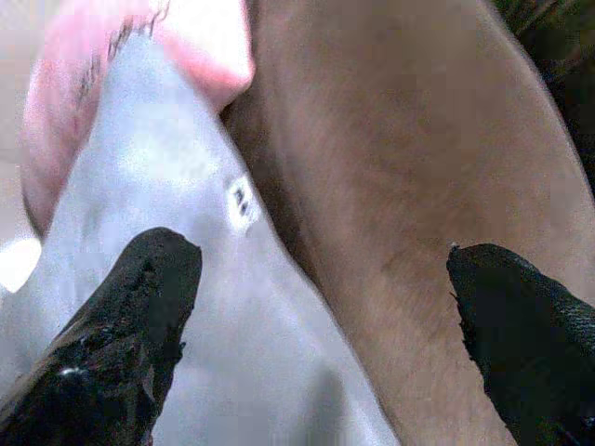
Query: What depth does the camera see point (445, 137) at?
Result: About 26 centimetres.
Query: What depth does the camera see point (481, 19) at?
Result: About 36 centimetres.
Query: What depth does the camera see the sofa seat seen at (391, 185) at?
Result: About 24 centimetres.
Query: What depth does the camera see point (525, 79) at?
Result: About 39 centimetres.
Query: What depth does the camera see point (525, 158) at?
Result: About 32 centimetres.
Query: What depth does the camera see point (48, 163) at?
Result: About 36 centimetres.
